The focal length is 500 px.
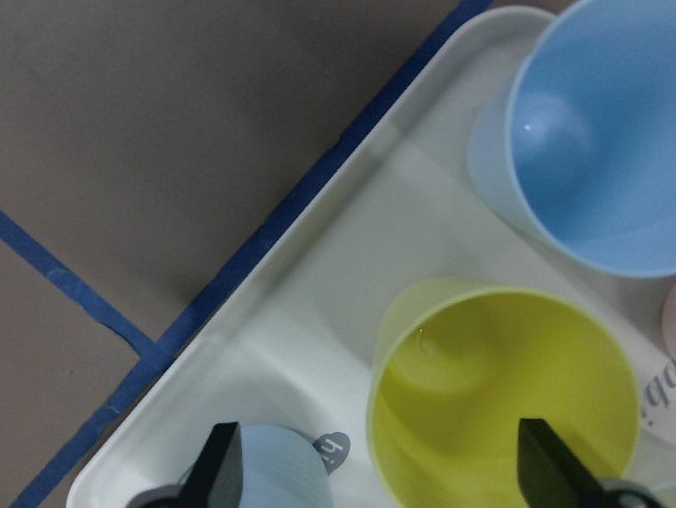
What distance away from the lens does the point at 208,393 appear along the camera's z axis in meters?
0.224

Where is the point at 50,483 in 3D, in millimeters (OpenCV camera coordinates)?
(-133, 106, 231)

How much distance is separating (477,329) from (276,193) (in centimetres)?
10.4

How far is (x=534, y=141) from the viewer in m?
0.210

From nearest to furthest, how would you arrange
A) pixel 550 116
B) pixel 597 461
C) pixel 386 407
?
1. pixel 597 461
2. pixel 386 407
3. pixel 550 116

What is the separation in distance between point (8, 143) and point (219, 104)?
92mm

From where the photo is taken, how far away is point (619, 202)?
18.1 cm

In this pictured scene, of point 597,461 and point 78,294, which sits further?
point 78,294

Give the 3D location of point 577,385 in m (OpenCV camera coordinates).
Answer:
(0.078, 0.043, 0.163)

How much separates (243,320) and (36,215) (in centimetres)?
10.0

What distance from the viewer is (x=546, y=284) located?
0.714ft

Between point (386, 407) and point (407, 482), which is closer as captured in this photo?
point (407, 482)

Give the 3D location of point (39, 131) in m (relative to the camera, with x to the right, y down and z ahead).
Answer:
(-0.127, -0.052, 0.214)

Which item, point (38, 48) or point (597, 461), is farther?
point (38, 48)

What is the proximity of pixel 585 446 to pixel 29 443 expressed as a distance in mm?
231

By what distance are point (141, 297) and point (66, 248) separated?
39mm

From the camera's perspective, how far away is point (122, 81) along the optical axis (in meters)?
0.211

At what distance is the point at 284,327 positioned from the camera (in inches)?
8.70

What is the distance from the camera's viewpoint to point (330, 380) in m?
0.223

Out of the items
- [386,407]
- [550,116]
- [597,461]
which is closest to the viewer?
[597,461]

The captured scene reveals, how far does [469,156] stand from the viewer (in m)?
0.203

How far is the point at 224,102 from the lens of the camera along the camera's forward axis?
21.3 centimetres

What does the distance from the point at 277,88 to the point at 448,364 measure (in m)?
0.138
